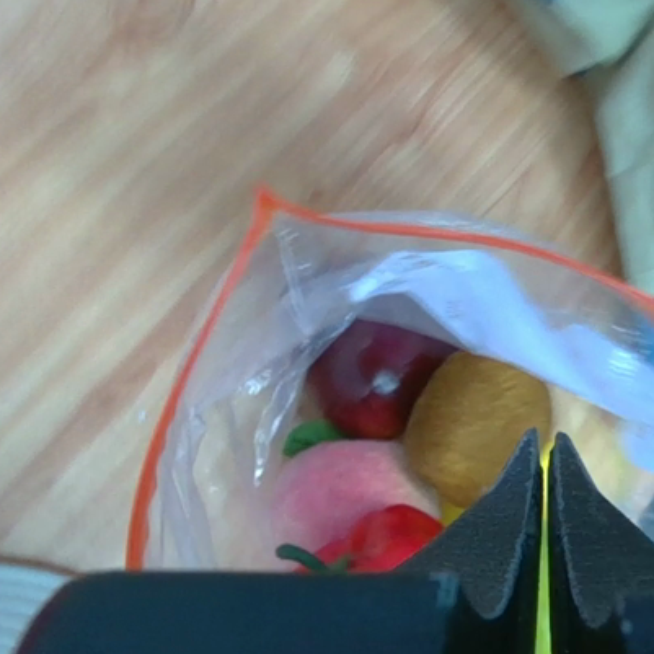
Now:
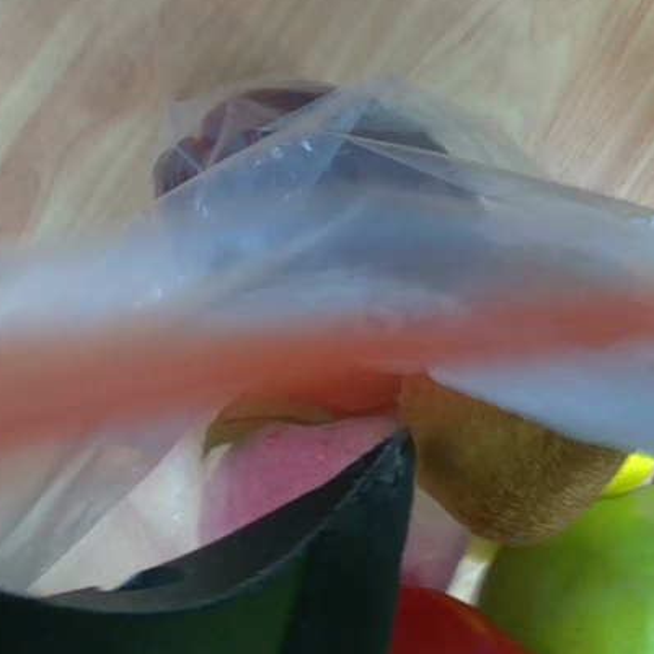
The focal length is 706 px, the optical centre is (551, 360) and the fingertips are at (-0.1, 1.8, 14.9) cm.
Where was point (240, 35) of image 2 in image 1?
[322, 252]
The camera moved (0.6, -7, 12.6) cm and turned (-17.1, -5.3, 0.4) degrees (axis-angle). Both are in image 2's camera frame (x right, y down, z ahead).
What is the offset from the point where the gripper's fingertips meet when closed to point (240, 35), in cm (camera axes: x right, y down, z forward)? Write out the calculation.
Same point in image 1: (322, 252)
Lens distortion: small
Without the rotation = (322, 252) rotated by (17.1, 5.3, -0.4) degrees = (373, 27)
Shift in x = 373 - 240 = 133 px
Pixels from centre = 373 - 551 = -178 px
Depth = (focal length * move right - pixels from centre * move ahead) / shift = (706 * 0.6 - (-178) * 12.6) / 133 = (423.6 - (-2242.8)) / 133 = 2666.4 / 133 = 20.0 cm
Right of the camera = (x - centre x) * depth / focal length = (240 - 551) * 20.0 / 706 = -8.8 cm
Down from the camera = (y - centre y) * depth / focal length = (35 - 360) * 20.0 / 706 = -9.2 cm
From the fingertips = (right, down, depth) - fingertips = (-8.8, -9.2, 20.0) - (-0.1, 1.8, 14.9) = (-8.7, -11.0, 5.1) cm
Between the fingers? no
